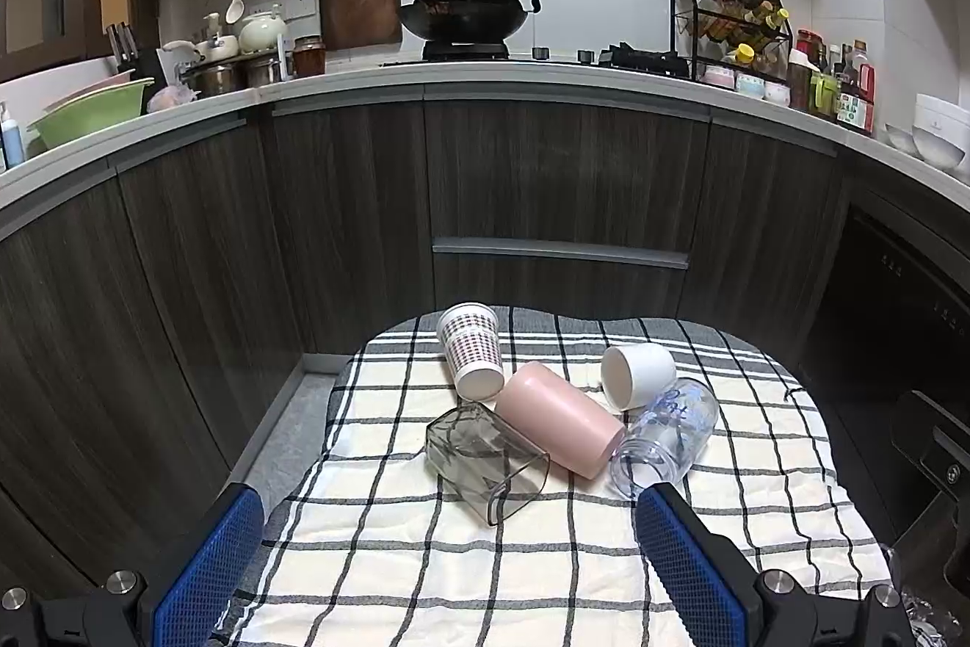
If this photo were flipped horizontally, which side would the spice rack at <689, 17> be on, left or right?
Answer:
left
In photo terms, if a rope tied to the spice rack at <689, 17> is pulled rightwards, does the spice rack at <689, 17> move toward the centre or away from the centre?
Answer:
away from the centre
